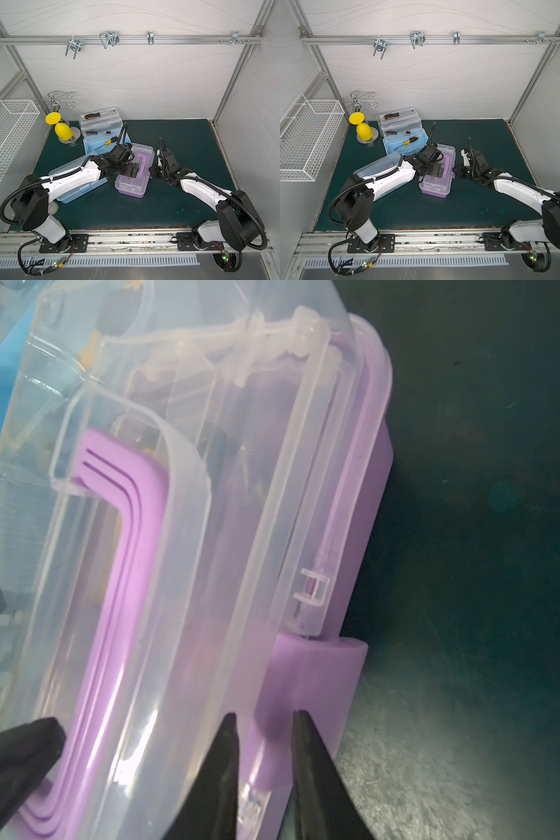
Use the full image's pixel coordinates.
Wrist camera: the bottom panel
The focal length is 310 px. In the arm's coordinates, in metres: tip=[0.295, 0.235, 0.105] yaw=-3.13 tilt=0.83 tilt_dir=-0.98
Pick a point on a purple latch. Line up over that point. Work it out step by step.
Purple latch: pixel (316, 682)
Where the gripper would land: (268, 728)
Error right in the image ~ 0.011 m
Error up in the image ~ 0.012 m
Image right, in the arm's axes = (cos(yaw), sin(yaw)) = (cos(-3.13), sin(-3.13)) = (-1.000, -0.012)
Image up, in the arm's axes = (-sin(yaw), cos(yaw)) = (0.012, -1.000)
Move = error right * image right + error up * image up = 0.011 * (-1.000, -0.012) + 0.012 * (0.012, -1.000) = (-0.011, -0.012) m
New position = tip + move = (0.295, 0.235) + (-0.011, -0.012) = (0.284, 0.223) m
Distance to move = sqrt((-0.011)**2 + (-0.012)**2) = 0.016 m
Lined up to begin with (within 0.02 m)? 0.016 < 0.02, so yes
